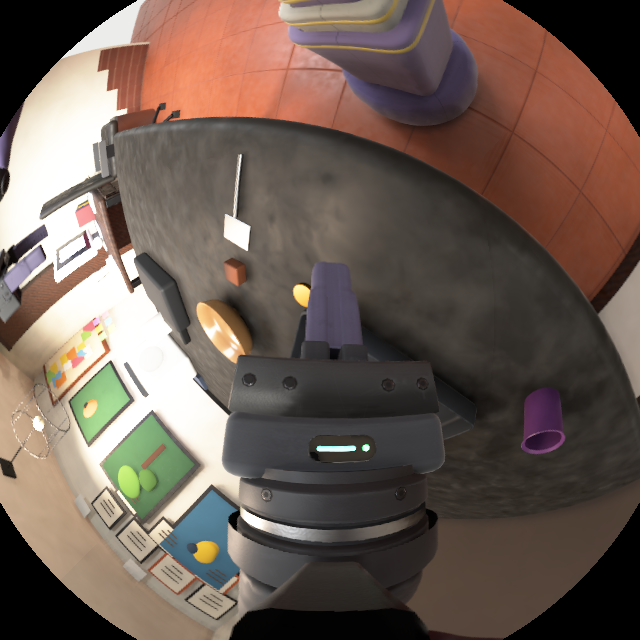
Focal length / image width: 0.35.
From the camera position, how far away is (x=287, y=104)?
0.668 metres

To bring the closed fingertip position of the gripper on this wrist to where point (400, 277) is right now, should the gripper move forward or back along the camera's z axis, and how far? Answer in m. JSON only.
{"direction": "forward", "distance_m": 0.044}

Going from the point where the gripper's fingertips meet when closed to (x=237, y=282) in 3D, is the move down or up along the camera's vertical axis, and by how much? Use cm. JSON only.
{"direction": "up", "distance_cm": 2.3}

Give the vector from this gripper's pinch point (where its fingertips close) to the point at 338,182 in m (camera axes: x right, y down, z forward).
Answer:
(0.009, -0.081, 0.023)

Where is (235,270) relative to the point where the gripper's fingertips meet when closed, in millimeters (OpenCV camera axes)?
(-115, -37, 141)

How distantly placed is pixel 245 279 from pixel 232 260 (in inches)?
1.28

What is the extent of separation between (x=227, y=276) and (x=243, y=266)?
0.106 ft

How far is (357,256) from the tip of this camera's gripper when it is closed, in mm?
67

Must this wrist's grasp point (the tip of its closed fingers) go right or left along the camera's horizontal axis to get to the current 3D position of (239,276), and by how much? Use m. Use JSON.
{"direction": "left", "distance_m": 0.113}

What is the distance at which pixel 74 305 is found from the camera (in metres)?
1.652

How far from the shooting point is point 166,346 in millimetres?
991

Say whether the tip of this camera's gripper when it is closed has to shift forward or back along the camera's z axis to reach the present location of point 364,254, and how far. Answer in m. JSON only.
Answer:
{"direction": "forward", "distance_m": 0.051}

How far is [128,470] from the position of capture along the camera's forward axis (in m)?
1.218

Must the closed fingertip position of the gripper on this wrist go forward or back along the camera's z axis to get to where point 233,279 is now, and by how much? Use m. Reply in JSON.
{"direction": "forward", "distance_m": 0.155}

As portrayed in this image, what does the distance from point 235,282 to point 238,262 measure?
2.8 cm

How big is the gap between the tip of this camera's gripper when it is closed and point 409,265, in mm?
74

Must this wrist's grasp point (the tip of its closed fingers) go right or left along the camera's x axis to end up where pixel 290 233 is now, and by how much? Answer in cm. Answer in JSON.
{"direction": "left", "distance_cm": 3.5}

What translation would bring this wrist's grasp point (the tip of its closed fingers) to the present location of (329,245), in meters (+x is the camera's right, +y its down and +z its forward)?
(0.003, -0.040, 0.065)

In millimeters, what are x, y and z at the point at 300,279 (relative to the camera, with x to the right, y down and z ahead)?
(-21, -44, 238)

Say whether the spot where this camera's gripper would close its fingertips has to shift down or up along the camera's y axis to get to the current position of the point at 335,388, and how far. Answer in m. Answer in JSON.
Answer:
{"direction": "down", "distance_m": 0.048}
